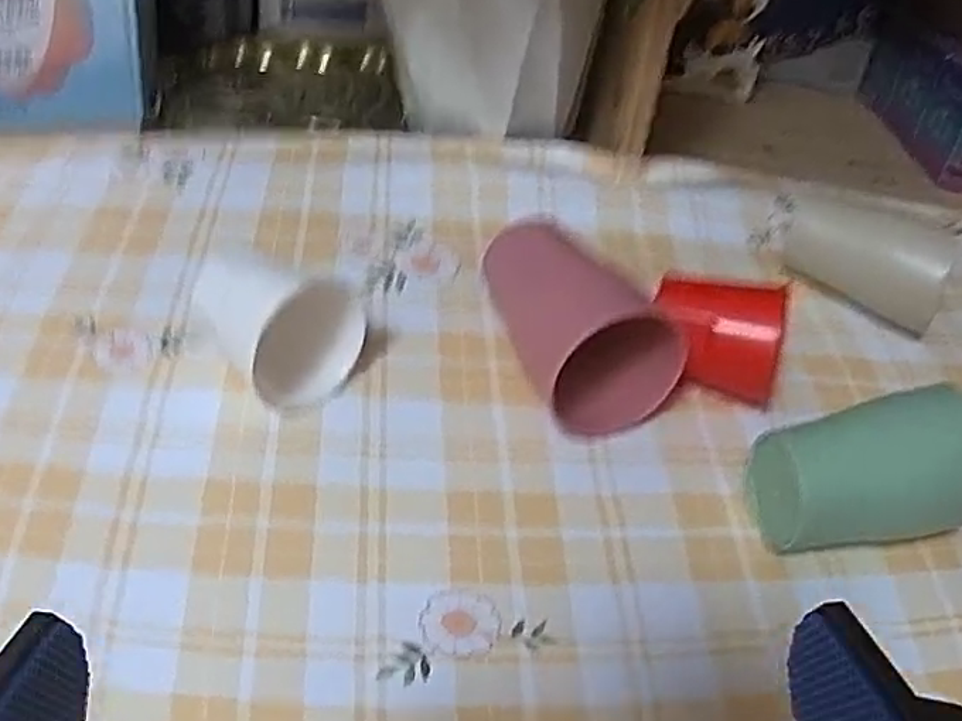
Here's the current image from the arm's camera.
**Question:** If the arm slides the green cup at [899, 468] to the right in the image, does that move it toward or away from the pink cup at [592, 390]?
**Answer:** away from

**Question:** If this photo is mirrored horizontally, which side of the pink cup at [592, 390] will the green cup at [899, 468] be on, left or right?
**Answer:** left

